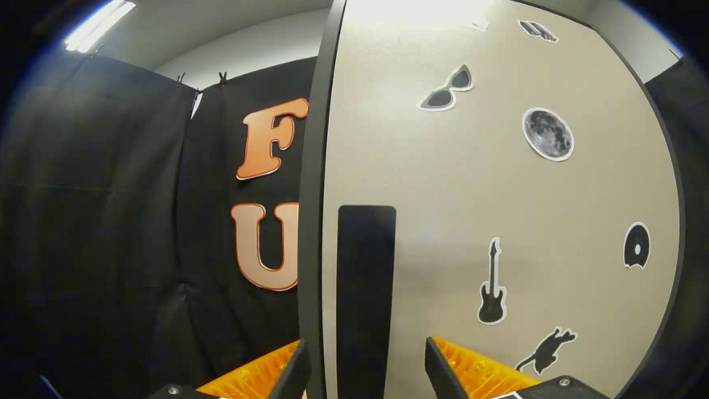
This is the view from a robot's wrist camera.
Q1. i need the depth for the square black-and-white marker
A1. Not in view.

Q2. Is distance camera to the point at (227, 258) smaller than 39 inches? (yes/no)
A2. Yes.

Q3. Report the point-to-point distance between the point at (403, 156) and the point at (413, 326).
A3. 4.7 inches.

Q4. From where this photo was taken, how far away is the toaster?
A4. Not visible.

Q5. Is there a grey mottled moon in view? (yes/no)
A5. Yes.

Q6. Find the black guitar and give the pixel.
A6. (493, 283)

